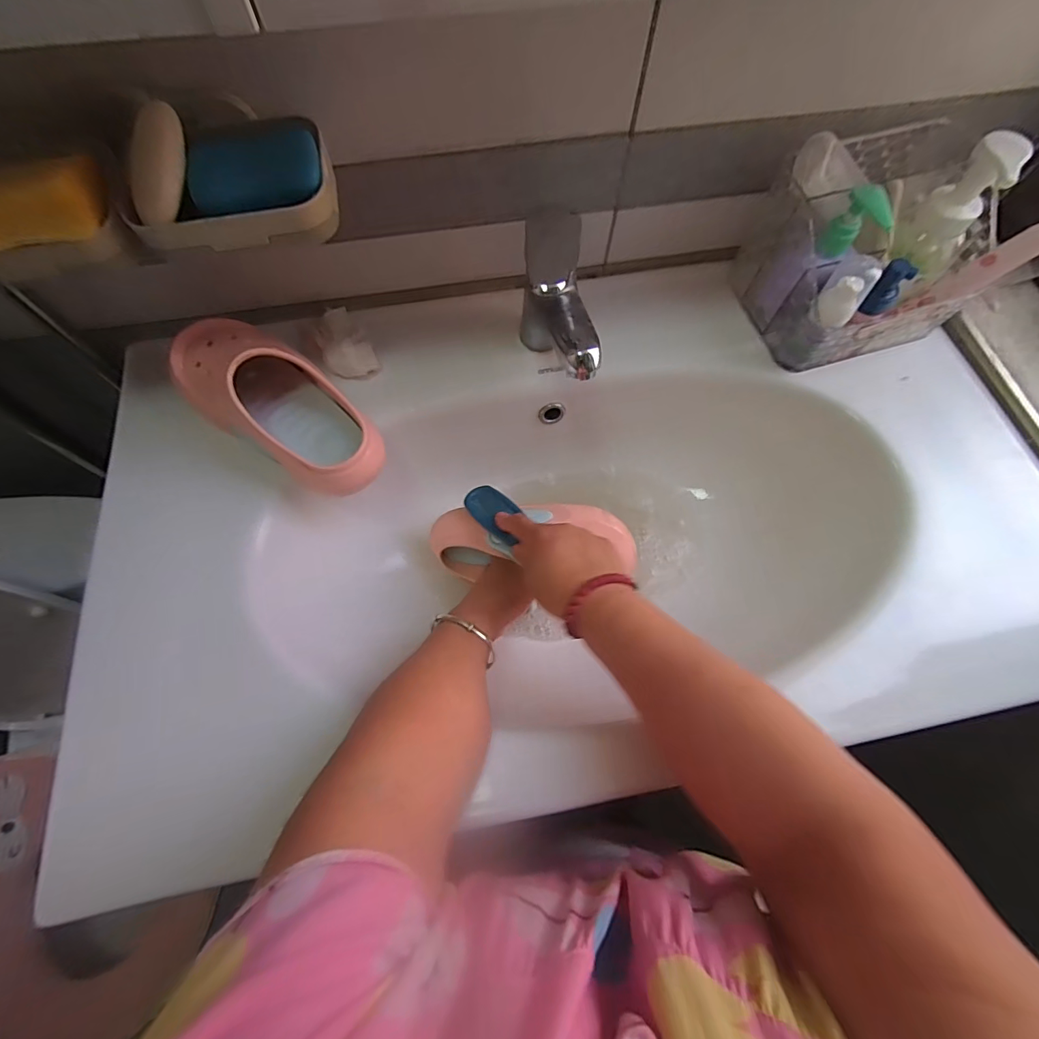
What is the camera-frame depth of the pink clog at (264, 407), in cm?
39.2
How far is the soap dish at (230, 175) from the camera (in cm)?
29.8
